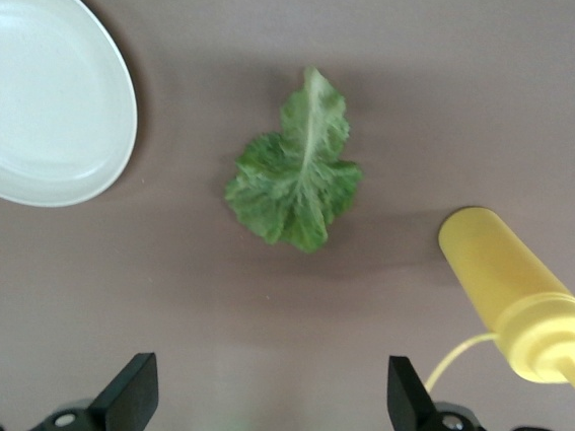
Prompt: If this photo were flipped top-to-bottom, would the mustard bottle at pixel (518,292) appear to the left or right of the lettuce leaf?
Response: right

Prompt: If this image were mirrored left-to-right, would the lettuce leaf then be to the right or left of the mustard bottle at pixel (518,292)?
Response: right

